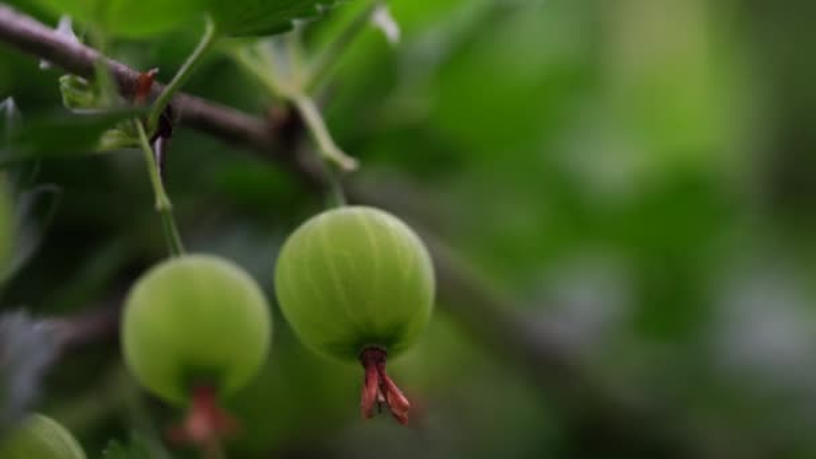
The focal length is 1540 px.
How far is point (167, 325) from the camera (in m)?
0.132
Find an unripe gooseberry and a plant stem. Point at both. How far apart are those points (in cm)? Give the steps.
Unripe gooseberry: pixel (359, 293), depth ≈ 13.2 cm
Plant stem: pixel (160, 195), depth ≈ 13.5 cm
Gap across the image ≈ 1.9 cm
Depth gap = 13.5 − 13.2 = 0.3 cm
Straight-line distance = √(gap across the image² + depth gap²) = √(1.9² + 0.3²) = 1.9 cm
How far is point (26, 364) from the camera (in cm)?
12.8
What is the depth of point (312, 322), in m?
0.133
